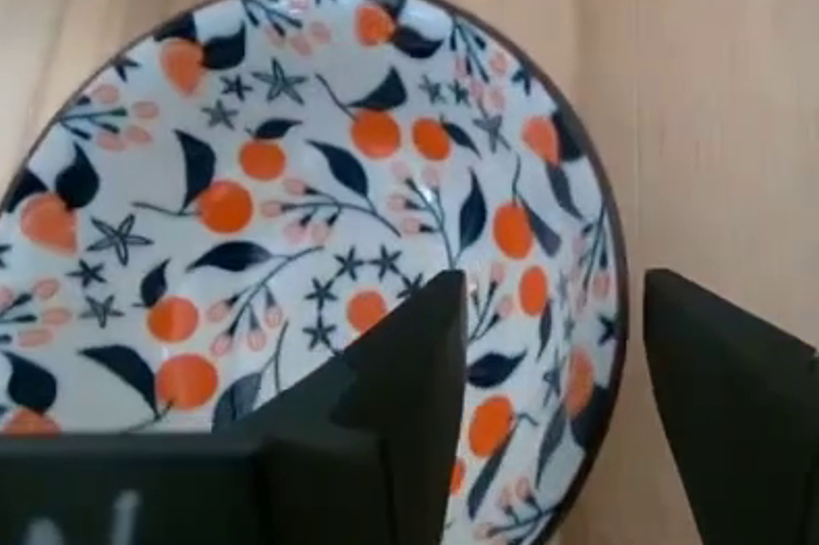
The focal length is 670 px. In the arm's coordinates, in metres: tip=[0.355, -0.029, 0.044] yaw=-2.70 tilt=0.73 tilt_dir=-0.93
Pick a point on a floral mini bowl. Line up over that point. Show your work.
Floral mini bowl: at (320, 148)
Spot straight below the gripper: (568, 320)
Error right in the picture ≈ -0.053 m
Error up in the picture ≈ 0.040 m
Picture right, in the arm's axes = (cos(yaw), sin(yaw)) = (cos(-2.70), sin(-2.70)) = (-0.904, -0.427)
Picture up, in the arm's axes = (-sin(yaw), cos(yaw)) = (0.427, -0.904)
Move = error right × picture right + error up × picture up = -0.053 × (-0.904, -0.427) + 0.040 × (0.427, -0.904) = (0.065, -0.014) m
Target = tip + move = (0.355, -0.029) + (0.065, -0.014) = (0.420, -0.043) m
Length of the move = √(0.065² + (-0.014)²) = 0.066 m
Lined up already (within 0.02 m)? 0.066 ≥ 0.02, so no
